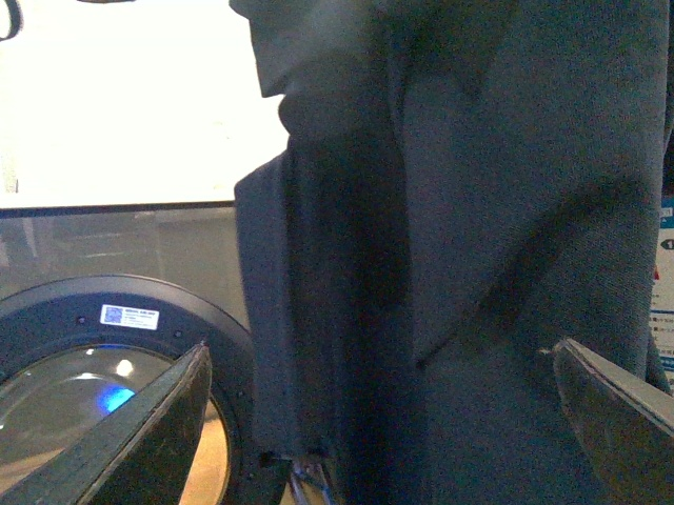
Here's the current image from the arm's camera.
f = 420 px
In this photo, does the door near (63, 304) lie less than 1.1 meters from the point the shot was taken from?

yes

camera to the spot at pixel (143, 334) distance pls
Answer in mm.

549 millimeters

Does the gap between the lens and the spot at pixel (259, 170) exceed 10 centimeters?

yes

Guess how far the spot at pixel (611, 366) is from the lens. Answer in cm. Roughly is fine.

9 centimeters

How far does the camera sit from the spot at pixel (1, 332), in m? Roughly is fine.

0.49 meters

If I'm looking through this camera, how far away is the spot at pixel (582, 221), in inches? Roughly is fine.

5 inches

